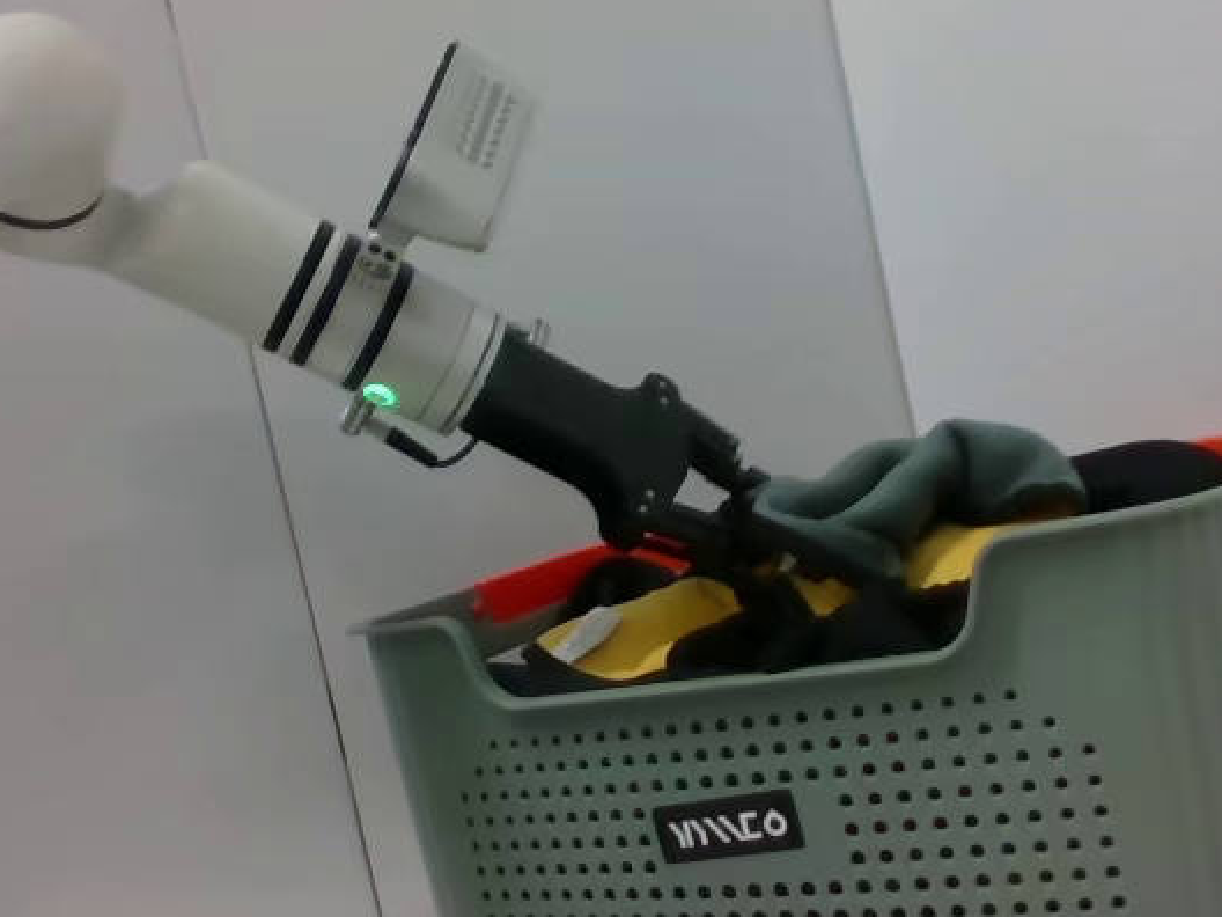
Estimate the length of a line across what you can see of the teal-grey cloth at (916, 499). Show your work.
Physical size ≈ 11.7 cm
Endpoints: (780, 547), (1058, 450)
Size in pixels = √((1058 − 780)² + (547 − 450)²) = 294 px
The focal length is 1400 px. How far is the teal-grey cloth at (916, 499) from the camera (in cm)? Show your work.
Distance = focal length × physical size / size in pixels = 1400 × 11.7 / 294 = 55.7 cm
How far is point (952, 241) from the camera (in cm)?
80.4
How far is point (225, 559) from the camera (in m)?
0.73
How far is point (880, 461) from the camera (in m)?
0.56
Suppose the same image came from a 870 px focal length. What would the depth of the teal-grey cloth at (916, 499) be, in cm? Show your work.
Distance = focal length × physical size / size in pixels = 870 × 11.7 / 294 = 34.6 cm
